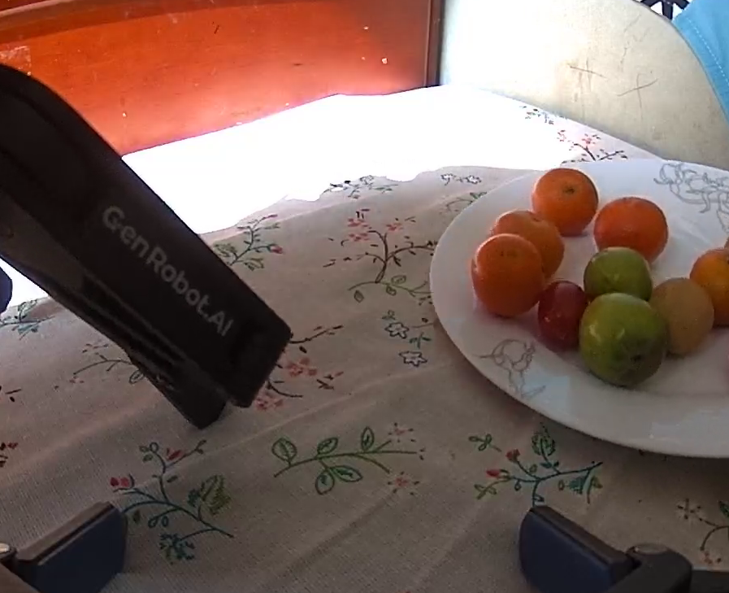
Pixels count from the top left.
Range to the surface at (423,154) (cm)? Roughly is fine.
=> 39 cm
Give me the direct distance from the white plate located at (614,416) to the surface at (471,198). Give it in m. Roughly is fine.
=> 0.17 m
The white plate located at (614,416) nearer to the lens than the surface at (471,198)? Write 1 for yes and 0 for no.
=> 1
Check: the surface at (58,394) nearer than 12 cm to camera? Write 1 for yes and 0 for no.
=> 0
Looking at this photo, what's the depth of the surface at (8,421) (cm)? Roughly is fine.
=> 17 cm
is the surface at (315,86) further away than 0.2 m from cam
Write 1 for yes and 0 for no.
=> 1
